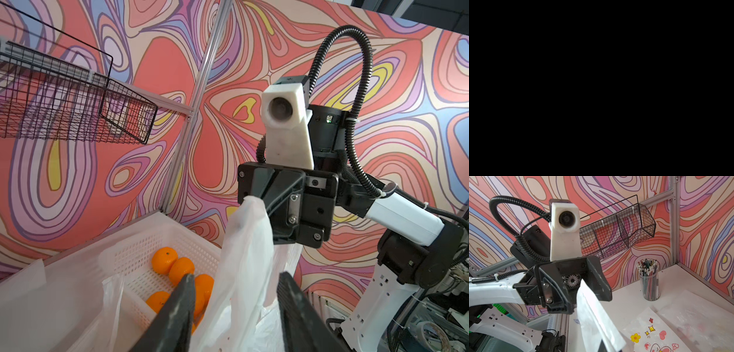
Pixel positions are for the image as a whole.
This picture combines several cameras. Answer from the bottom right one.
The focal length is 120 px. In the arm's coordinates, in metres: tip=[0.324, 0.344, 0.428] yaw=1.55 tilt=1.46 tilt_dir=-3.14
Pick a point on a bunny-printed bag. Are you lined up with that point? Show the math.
Bunny-printed bag: at (658, 348)
Spot straight below the gripper: (610, 340)
Gap right in the image ≈ 0.079 m
Gap up in the image ≈ 0.177 m, ignoring height (the point only appears below the landing spot because of the viewpoint)
Image right, in the arm's axes = (cos(yaw), sin(yaw)) = (cos(1.55), sin(1.55)) = (0.021, 1.000)
Image up, in the arm's axes = (-sin(yaw), cos(yaw)) = (-1.000, 0.021)
Move = gap right × image right + gap up × image up = 0.079 × (0.021, 1.000) + 0.177 × (-1.000, 0.021) = (-0.175, 0.083) m
Goal = tip + move = (0.324, 0.344) + (-0.175, 0.083) = (0.149, 0.427) m
Length of the move = √((-0.175)² + 0.083²) = 0.194 m
Lined up (within 0.02 m)? 0.194 ≥ 0.02, so no
